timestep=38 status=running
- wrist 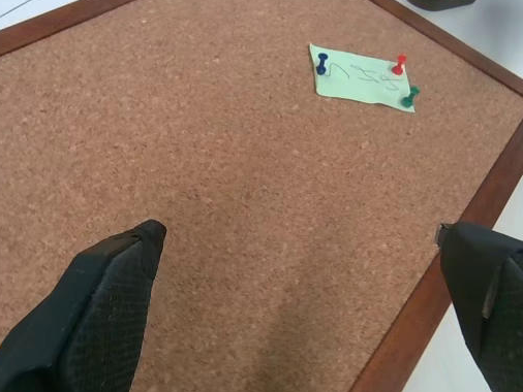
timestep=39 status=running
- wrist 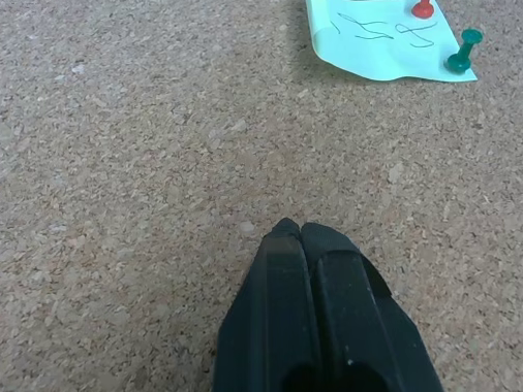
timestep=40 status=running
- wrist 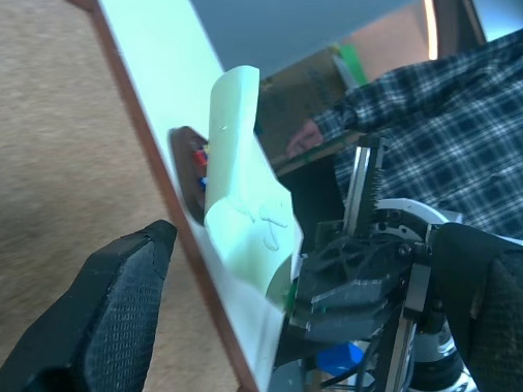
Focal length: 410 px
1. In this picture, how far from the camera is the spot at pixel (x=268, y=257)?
About 12.2 centimeters
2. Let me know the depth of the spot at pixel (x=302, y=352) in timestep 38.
About 17.6 centimeters
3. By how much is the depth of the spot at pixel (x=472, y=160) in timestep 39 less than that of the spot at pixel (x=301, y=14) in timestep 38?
19.0 centimeters
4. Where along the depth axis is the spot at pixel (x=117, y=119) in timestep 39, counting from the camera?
About 12.9 centimeters
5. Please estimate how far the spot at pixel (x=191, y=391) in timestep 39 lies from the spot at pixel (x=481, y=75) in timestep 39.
About 13.9 centimeters
